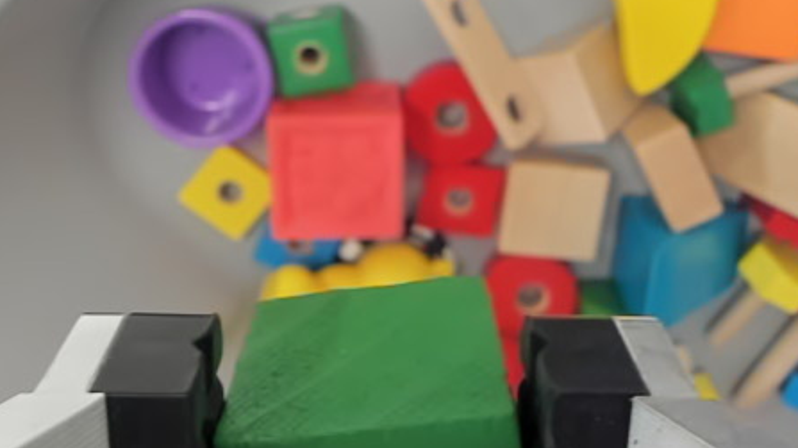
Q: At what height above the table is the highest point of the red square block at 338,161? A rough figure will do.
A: 5 cm.
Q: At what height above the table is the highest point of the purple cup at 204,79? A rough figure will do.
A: 4 cm.
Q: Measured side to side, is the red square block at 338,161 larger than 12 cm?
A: No.
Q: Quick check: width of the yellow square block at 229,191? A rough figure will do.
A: 4 cm.
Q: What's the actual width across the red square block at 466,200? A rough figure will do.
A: 4 cm.
